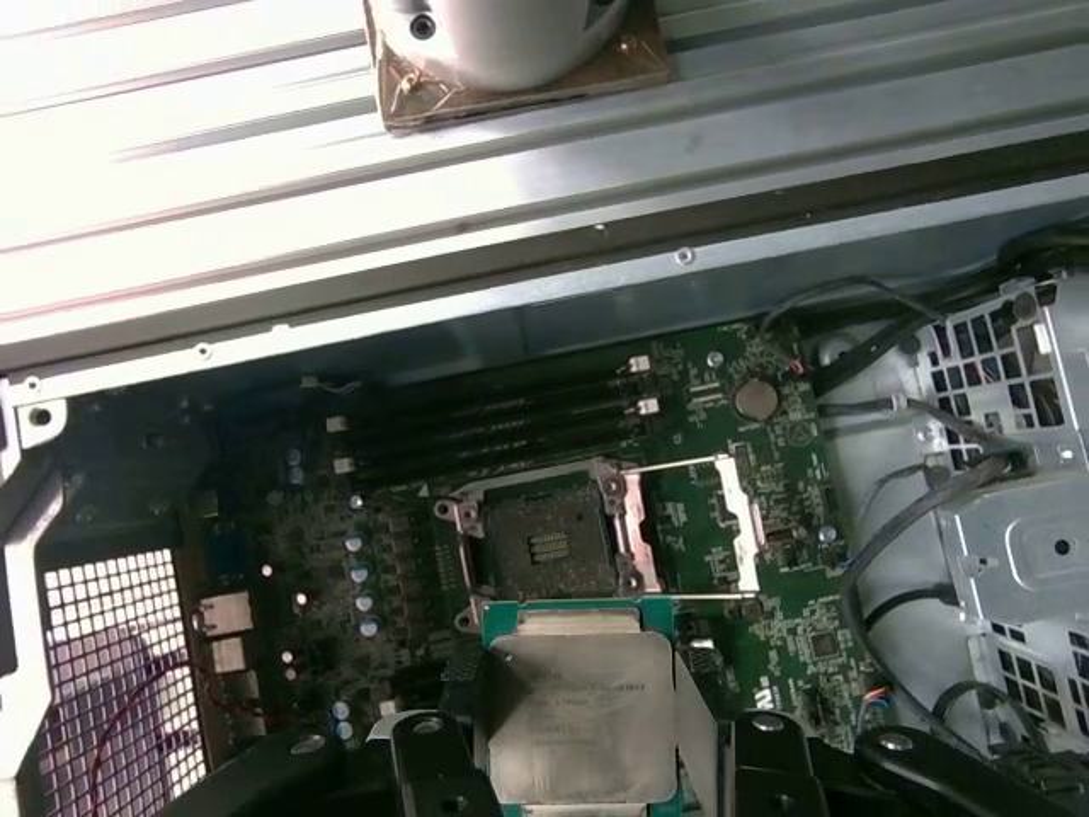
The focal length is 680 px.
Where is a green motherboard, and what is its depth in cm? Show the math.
Position in the image: (361, 579)
Edge pixels: (215, 526), (843, 536)
Size in the image = sqrt((843 - 215)^2 + (536 - 526)^2) = 628 px
True size: about 30.7 cm
Depth = focal length * true size / size in the image = 680 * 30.7 / 628 = 33.2 cm
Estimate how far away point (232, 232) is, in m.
0.374
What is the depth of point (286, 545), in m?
0.332
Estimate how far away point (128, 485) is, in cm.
24.5
